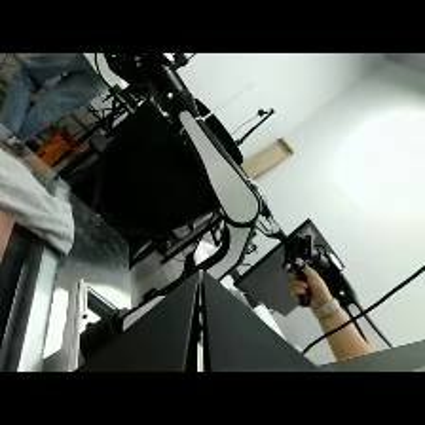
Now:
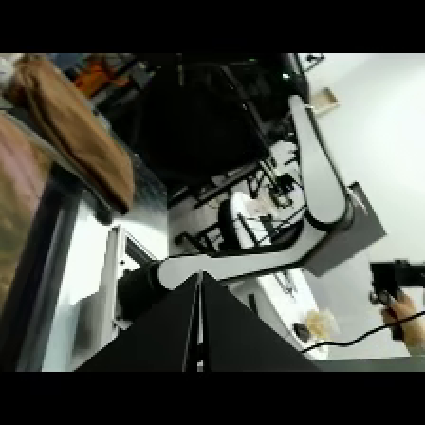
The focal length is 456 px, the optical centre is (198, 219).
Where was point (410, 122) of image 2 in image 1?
[360, 164]
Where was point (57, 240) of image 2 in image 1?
[19, 299]
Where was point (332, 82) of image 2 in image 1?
[286, 133]
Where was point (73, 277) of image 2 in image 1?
[35, 335]
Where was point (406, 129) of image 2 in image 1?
[357, 172]
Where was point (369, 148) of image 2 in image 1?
[325, 192]
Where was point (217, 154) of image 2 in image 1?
[176, 208]
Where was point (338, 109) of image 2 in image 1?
[293, 156]
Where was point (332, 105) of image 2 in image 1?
[288, 154]
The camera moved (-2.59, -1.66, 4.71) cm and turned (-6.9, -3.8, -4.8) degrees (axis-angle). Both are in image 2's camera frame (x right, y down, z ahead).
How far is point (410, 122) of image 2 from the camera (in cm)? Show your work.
In image 1: (360, 164)
Lens distortion: small
With the camera's turn undone = (360, 164) rotated by (6.9, 3.8, 4.8) degrees = (405, 121)
Disparity in x = 405 − 410 = -5 px, too small to triangulate
Estimated depth ≈ 440.6 cm
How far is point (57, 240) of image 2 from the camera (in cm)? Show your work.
In image 1: (19, 299)
Lens distortion: small
With the camera's turn undone = (19, 299) rotated by (6.9, 3.8, 4.8) degrees = (51, 229)
Disparity in y = 229 − 240 = -11 px
Pixels from centre = 229 − 219 = 10 px
Depth = (focal length × move down − pixels from centre × move ahead) ÷ disparity = (456 × (-1.66) − 10 × 4.71) ÷ (-11) = (-756.96 − 47.1) ÷ (-11) = -804.06 ÷ (-11) = 73.1 cm
